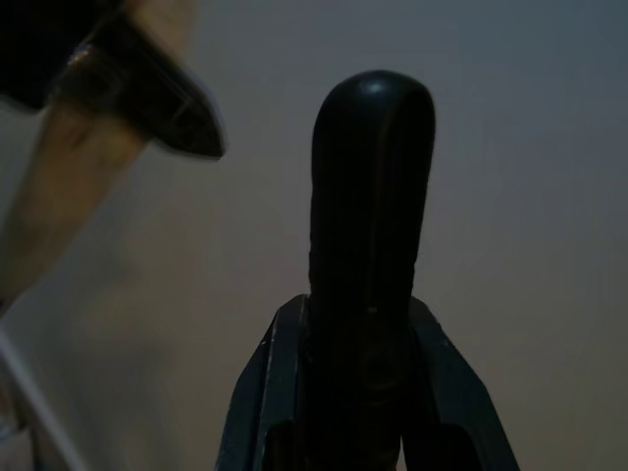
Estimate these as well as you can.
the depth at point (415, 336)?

79 millimetres

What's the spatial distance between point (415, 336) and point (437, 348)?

5 millimetres

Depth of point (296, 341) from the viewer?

78 millimetres

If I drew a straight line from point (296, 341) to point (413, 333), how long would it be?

23 millimetres

